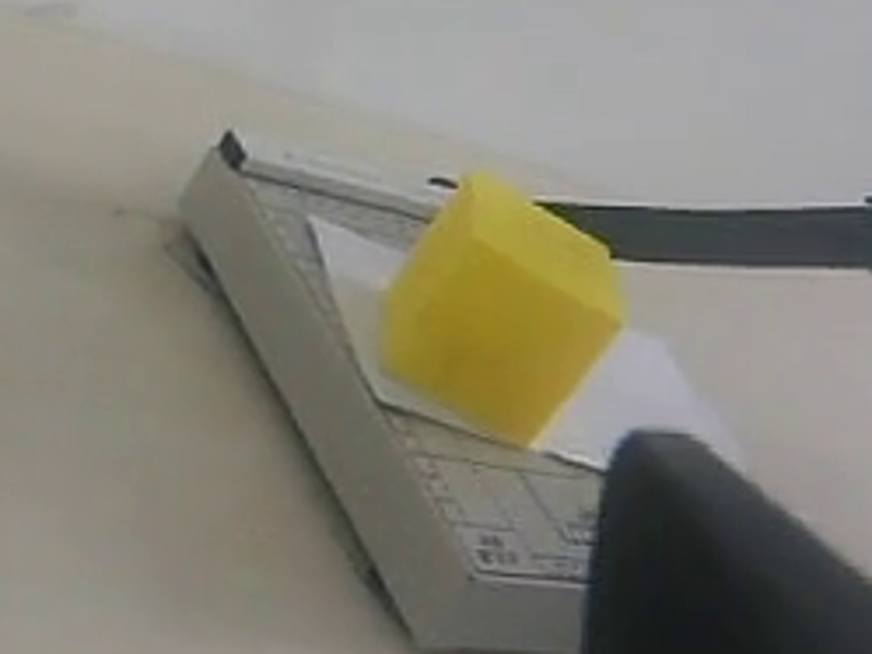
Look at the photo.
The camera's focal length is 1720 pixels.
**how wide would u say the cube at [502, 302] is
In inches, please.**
2.8in

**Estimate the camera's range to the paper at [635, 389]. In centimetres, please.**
67.4cm

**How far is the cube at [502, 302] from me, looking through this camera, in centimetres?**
56.8cm

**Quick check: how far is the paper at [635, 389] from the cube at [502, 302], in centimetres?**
13.2cm

